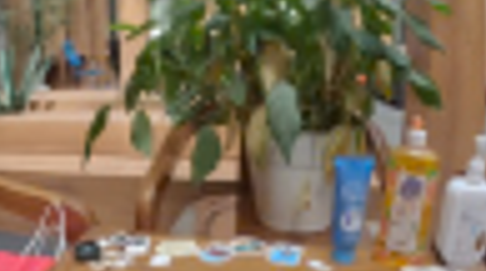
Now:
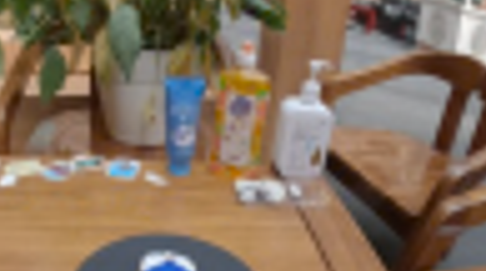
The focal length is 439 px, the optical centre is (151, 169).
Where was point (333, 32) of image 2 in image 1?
[475, 113]
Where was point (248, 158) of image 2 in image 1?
[414, 244]
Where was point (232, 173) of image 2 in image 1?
[398, 260]
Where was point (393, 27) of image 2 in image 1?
out of view
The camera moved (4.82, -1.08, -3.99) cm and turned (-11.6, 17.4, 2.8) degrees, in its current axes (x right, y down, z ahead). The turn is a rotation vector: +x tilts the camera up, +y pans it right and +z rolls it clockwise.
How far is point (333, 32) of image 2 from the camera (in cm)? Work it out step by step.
In image 1: (475, 113)
Lens distortion: too large to triangulate
Depth ≈ 162.8 cm
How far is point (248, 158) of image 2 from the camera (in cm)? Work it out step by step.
In image 1: (414, 244)
Lens distortion: too large to triangulate
Depth ≈ 68.2 cm
